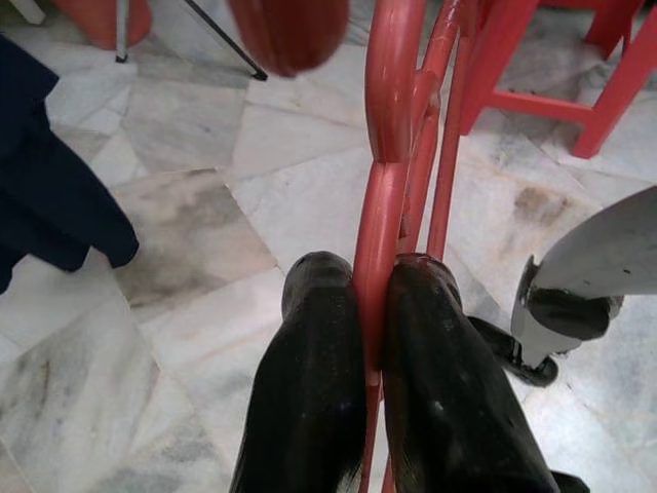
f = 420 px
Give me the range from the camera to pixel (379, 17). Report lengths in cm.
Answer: Around 7.0 cm
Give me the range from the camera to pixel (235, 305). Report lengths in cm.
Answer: Around 85.1 cm
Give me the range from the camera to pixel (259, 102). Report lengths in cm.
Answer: Around 102.5 cm
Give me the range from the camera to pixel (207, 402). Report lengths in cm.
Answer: Around 78.8 cm
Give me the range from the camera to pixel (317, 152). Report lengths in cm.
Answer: Around 96.3 cm
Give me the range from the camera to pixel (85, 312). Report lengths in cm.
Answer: Around 87.2 cm
